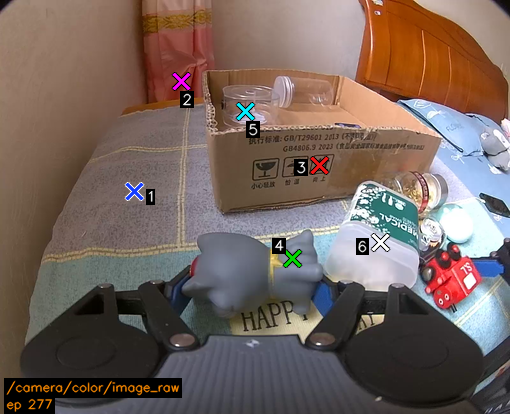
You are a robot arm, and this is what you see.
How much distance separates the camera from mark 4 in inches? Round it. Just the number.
5

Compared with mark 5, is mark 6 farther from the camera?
No.

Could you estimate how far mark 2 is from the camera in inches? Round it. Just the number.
26

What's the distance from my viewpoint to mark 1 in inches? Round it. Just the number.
8

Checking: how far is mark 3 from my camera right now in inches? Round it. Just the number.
7

